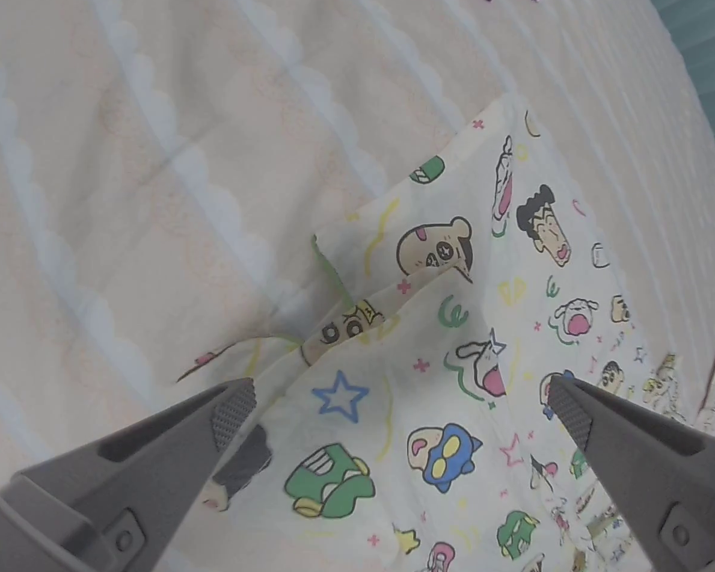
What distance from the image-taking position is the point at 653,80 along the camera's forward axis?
1.057 feet

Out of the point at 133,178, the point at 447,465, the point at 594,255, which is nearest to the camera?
the point at 133,178

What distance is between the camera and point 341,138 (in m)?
0.155

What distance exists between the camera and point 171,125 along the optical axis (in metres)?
0.128

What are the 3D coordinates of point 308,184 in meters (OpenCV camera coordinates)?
(-0.025, -0.050, 0.152)

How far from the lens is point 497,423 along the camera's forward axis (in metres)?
0.188

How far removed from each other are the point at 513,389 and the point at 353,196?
0.554ft

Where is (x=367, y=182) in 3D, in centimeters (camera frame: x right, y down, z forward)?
(0.4, -5.5, 16.2)

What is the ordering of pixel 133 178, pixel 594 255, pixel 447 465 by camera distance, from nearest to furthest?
pixel 133 178 < pixel 447 465 < pixel 594 255

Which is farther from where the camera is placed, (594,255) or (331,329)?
(594,255)

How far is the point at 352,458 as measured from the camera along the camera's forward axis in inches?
6.03

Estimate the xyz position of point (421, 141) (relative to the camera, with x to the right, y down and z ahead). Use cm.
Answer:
(3.8, -8.6, 17.2)

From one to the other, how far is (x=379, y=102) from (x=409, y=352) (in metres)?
0.141

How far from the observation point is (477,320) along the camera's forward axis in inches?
6.43

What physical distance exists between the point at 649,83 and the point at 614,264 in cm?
40.2

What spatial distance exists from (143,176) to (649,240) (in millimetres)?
487

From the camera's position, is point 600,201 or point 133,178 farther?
point 600,201

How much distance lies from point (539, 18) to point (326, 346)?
36.4 cm

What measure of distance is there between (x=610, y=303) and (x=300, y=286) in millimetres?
272

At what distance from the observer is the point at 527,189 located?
7.66 inches

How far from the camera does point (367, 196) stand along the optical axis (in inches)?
6.39

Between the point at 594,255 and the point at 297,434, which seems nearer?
the point at 297,434

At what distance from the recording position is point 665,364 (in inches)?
11.96
